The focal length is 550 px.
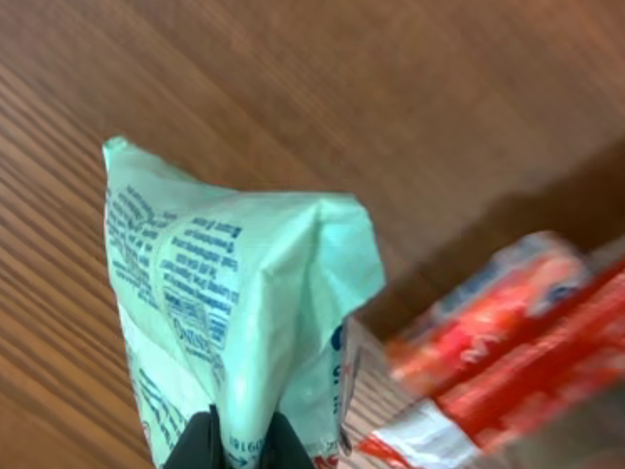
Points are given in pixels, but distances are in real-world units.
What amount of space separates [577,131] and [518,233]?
39mm

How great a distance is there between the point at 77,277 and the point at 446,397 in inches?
5.95

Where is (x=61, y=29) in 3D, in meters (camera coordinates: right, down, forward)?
(-0.087, -0.071, 0.179)

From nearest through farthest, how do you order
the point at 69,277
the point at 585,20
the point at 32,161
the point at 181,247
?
the point at 181,247
the point at 585,20
the point at 32,161
the point at 69,277

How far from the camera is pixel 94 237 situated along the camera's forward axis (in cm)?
21.1

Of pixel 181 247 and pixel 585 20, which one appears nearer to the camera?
pixel 181 247

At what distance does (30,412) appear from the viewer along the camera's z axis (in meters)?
0.251

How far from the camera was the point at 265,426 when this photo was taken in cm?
7.9

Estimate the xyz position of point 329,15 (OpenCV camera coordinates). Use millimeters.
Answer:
(5, -70, 177)

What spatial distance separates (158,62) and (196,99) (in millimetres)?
18

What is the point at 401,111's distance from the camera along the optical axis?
189 mm

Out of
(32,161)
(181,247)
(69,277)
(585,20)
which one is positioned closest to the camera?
(181,247)

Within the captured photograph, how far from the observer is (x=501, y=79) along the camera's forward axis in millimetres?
185

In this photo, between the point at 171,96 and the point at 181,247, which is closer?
the point at 181,247

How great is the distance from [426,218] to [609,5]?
0.276ft

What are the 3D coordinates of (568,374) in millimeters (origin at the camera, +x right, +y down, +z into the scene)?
(81, 45, 185)

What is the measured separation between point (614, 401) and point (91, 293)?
20.0cm

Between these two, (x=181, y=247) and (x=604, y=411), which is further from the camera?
(x=604, y=411)

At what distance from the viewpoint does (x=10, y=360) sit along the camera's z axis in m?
0.238

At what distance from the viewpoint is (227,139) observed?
0.636 feet

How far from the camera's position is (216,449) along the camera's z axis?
7.7 centimetres

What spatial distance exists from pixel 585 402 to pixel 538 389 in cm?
2.7

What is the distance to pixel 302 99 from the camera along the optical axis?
0.188 metres
